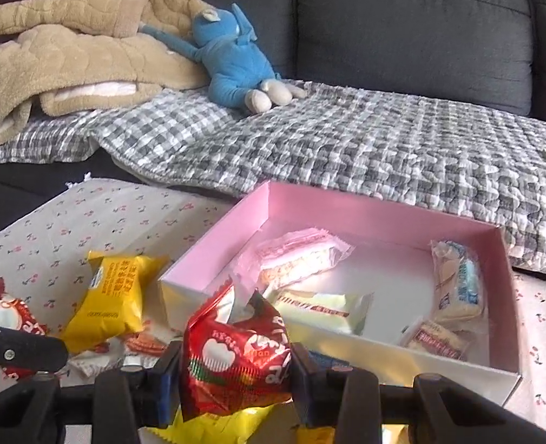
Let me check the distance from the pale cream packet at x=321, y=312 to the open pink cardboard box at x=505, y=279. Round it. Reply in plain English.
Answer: The vector from the pale cream packet at x=321, y=312 to the open pink cardboard box at x=505, y=279 has a length of 16 cm.
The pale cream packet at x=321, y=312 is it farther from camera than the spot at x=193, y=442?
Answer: Yes.
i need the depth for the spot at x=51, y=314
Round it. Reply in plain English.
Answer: From the lens, the spot at x=51, y=314 is about 31 cm away.
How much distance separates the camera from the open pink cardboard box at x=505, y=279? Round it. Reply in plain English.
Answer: Along the camera's viewing axis, the open pink cardboard box at x=505, y=279 is 29 cm out.
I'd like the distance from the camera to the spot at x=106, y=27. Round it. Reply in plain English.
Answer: The z-distance from the camera to the spot at x=106, y=27 is 80 cm.
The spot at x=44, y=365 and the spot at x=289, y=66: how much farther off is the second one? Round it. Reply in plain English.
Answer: Along the viewing axis, the spot at x=289, y=66 lies beyond the spot at x=44, y=365 by 78 cm.
